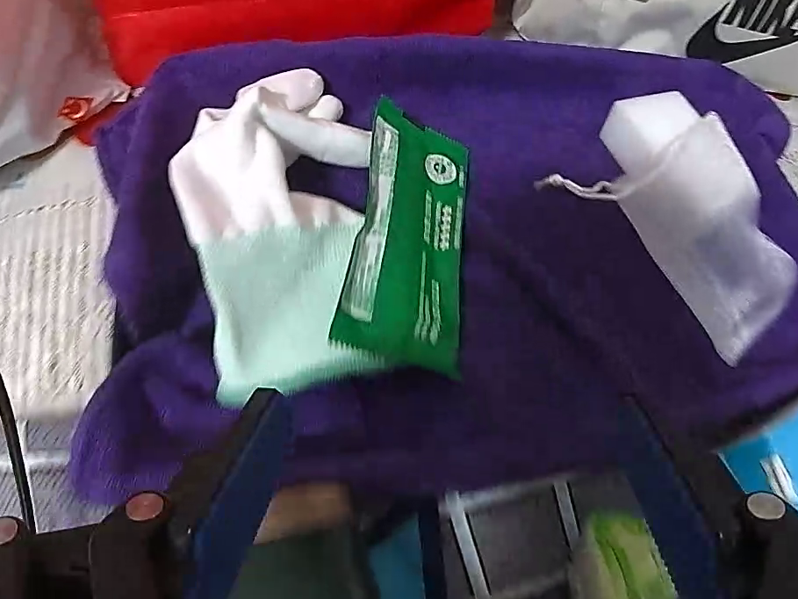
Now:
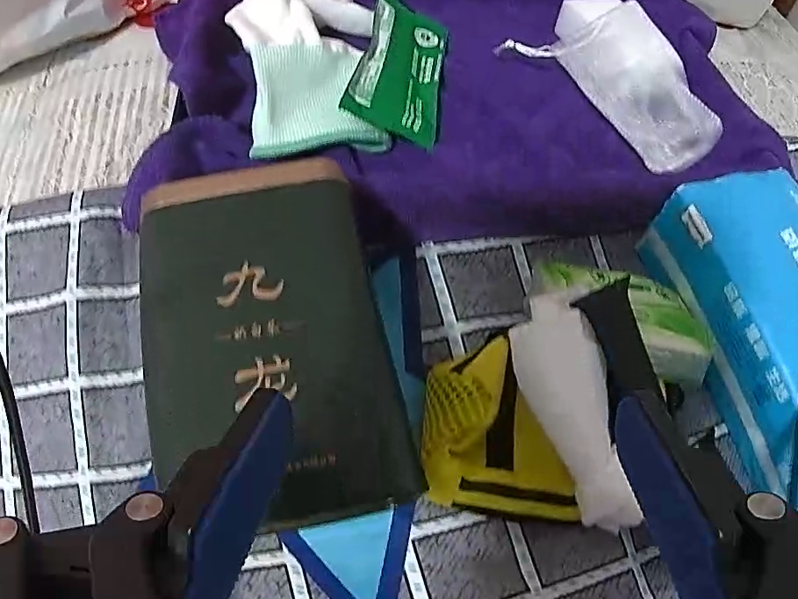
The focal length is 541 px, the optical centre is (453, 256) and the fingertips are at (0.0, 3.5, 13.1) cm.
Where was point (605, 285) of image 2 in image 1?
out of view
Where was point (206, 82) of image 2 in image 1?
[150, 287]
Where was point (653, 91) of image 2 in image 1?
[729, 245]
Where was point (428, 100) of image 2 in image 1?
[448, 282]
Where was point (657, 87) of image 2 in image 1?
[733, 238]
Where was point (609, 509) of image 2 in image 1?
out of view
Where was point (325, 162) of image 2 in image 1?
[326, 496]
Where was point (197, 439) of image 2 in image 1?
out of view
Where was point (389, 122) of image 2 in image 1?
[397, 339]
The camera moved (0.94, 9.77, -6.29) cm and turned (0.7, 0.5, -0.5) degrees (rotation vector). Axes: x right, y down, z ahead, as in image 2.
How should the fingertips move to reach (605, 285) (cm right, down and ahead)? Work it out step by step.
In image 1: out of view, so can't triangulate
Depth by eye ~ 20.6 cm
Right of the camera = (x - centre x) * depth / focal length = (605 - 453) * 20.6 / 541 = 5.8 cm
Down from the camera = (y - centre y) * depth / focal length = (285 - 256) * 20.6 / 541 = 1.1 cm
Offset = (right, down, depth) - fingertips = (5.8, 1.1, 20.6) - (0.0, 3.5, 13.1) = (5.8, -2.4, 7.5) cm
If I closed now, would that point be between the fingertips? no
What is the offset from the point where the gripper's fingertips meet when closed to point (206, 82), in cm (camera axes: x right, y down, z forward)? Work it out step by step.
In image 1: (150, 287)
Lens distortion: too large to triangulate
Depth by eye ~ 24.3 cm
Right of the camera ~ -12.5 cm
Down from the camera ~ -8.8 cm
Offset = (right, down, depth) - fingertips = (-12.5, -8.8, 24.3) - (0.0, 3.5, 13.1) = (-12.5, -12.3, 11.2) cm
If I closed now, would that point be between the fingertips? no
